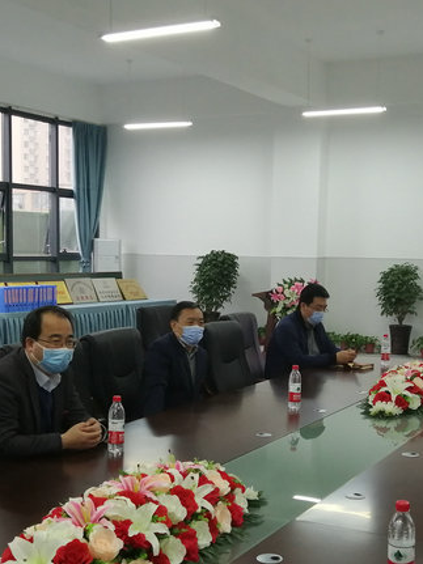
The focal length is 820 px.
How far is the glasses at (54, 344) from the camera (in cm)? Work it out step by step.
Opposite edges: (36, 342), (76, 342)
Real span ≈ 15.1 cm
Span in the image = 76 - 36 = 40 px
Distance from the camera = focal length × real span / span in the image = 820 × 15.1 / 40 = 309.6 cm
